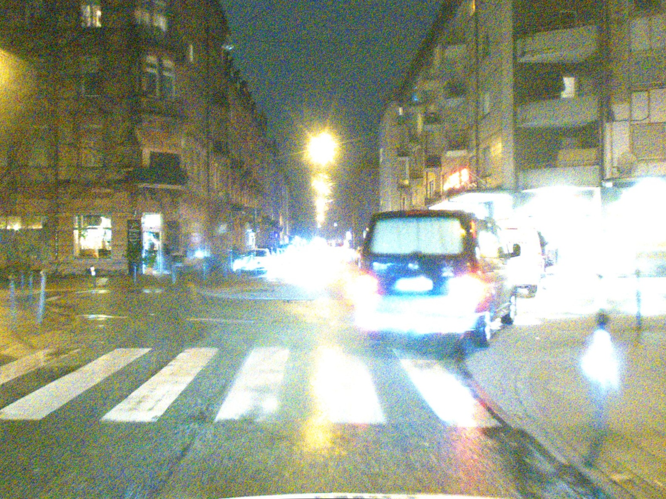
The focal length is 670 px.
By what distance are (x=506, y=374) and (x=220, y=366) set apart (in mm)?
3402

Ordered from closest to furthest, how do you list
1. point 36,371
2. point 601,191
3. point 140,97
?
point 36,371
point 601,191
point 140,97

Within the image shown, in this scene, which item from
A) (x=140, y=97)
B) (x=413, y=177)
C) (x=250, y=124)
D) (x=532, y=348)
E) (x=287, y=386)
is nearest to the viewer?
(x=287, y=386)

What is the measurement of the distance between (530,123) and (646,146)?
4.80 meters

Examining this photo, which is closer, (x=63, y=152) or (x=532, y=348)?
(x=532, y=348)

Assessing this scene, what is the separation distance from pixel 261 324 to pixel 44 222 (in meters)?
26.2

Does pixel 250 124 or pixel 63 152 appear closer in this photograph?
pixel 63 152

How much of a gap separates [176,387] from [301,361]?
208 cm

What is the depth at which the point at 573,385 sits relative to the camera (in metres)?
5.35

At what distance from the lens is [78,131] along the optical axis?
114ft

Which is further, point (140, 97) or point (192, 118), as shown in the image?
point (192, 118)

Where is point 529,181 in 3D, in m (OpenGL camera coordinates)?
(8.40, 2.78, -28.77)

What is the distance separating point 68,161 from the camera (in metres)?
34.6

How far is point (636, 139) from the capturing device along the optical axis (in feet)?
88.5

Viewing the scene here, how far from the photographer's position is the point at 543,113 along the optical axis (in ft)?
93.5

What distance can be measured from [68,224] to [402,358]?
29.6 metres

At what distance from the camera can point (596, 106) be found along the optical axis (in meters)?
27.7

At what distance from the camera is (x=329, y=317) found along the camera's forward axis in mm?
13661

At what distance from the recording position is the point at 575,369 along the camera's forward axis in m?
5.32

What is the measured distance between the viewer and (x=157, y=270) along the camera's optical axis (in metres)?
34.9

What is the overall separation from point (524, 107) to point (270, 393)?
24.4 meters

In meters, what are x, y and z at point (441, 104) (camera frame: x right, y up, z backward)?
(7.23, 9.15, -44.60)

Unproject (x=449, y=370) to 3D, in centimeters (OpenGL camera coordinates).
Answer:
(139, -138, -804)
